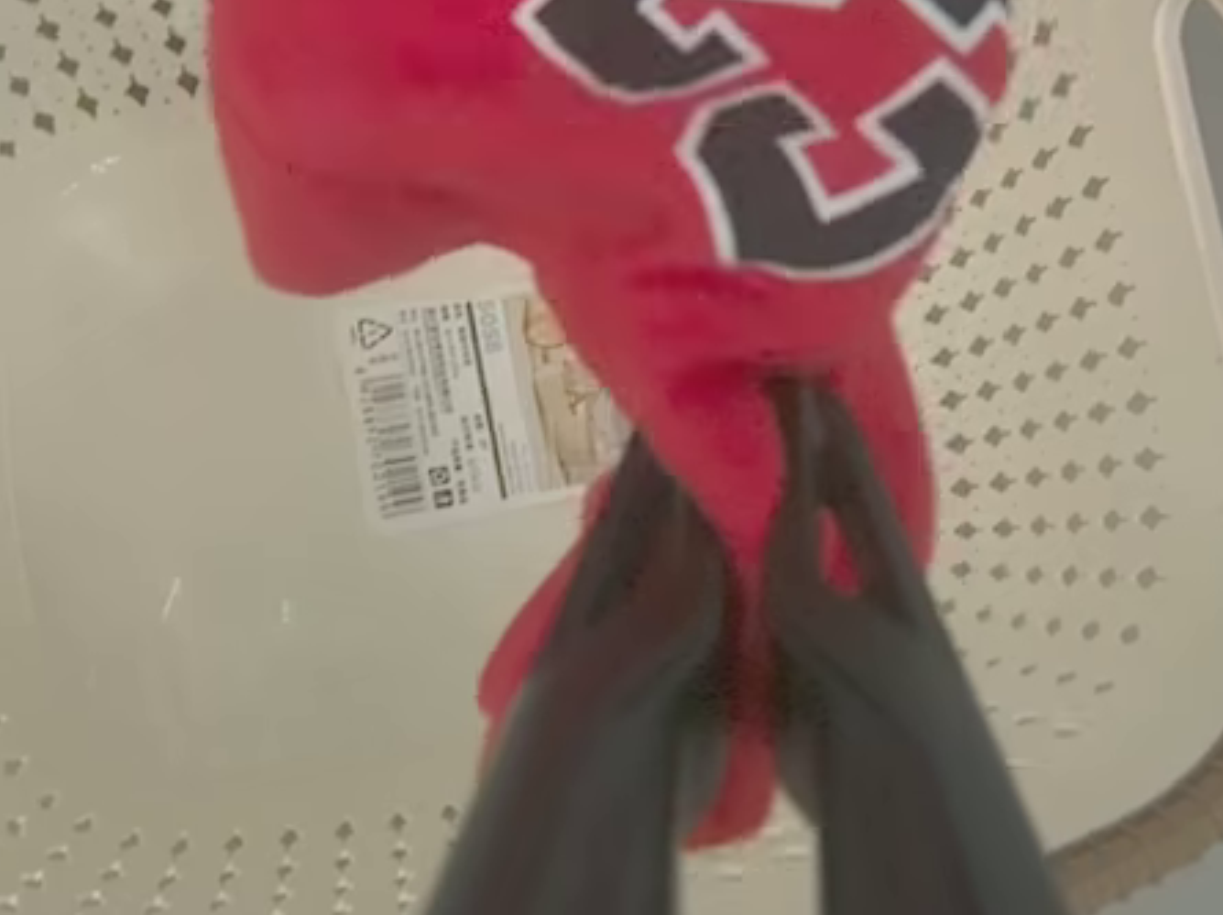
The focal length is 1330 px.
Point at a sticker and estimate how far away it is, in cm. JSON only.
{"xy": [490, 430], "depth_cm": 36.2}
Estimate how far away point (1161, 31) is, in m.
0.280
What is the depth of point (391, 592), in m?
0.348
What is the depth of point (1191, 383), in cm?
28.3
